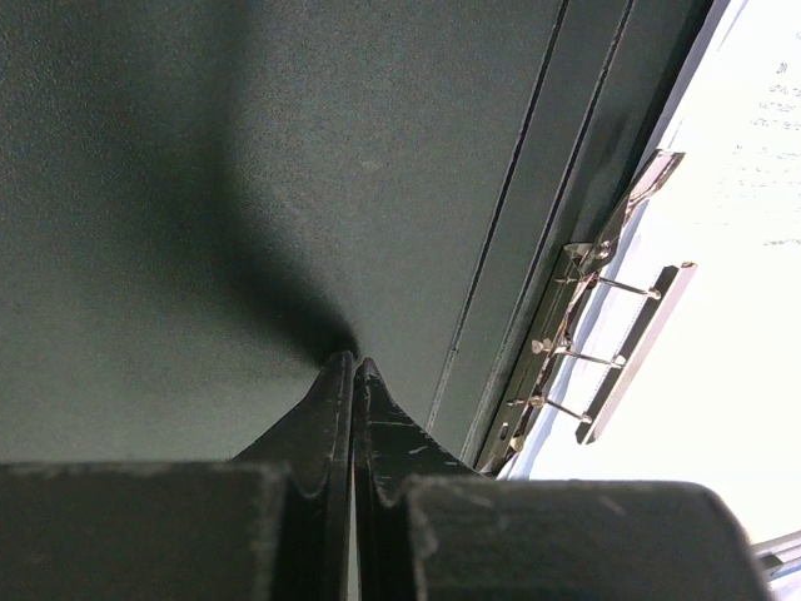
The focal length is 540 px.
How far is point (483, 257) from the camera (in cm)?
14.9
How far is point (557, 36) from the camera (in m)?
0.12
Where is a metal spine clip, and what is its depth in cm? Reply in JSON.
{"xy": [586, 257], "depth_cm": 15.7}
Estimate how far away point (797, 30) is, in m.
0.14
